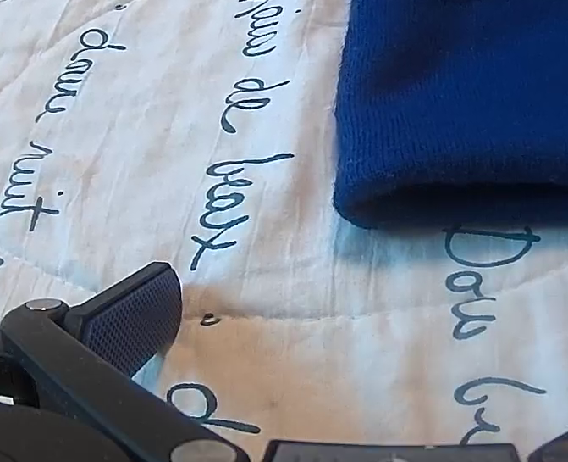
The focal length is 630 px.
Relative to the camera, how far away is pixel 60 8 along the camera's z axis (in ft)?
0.779

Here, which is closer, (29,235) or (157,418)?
(157,418)

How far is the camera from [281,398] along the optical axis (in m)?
0.136

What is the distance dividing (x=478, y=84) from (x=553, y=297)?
0.206 ft

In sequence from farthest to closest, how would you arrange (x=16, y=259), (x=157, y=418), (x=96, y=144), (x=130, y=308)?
(x=96, y=144), (x=16, y=259), (x=130, y=308), (x=157, y=418)

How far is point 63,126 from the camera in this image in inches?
7.71

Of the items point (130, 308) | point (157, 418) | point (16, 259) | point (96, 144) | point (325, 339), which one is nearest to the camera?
point (157, 418)

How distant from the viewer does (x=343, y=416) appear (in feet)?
0.434

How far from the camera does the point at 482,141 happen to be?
0.148 m

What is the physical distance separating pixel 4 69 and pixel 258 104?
105 millimetres

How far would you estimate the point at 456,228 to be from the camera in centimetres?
15.8

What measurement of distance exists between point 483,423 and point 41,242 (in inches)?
4.84

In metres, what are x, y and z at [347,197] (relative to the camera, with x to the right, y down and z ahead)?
(0.015, -0.008, 0.149)

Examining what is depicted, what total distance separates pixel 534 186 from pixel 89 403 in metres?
0.121

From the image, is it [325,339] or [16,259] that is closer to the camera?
[325,339]

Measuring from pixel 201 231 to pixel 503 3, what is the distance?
0.116m

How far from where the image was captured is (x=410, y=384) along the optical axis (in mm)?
135

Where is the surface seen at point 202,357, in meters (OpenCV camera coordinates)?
(-0.019, 0.030, 0.145)

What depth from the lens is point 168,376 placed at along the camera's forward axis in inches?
5.60

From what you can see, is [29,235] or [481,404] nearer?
[481,404]

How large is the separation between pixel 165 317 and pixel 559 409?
0.089m

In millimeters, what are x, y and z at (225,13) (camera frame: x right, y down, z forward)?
(-23, -79, 223)

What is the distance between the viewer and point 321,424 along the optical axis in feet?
0.432
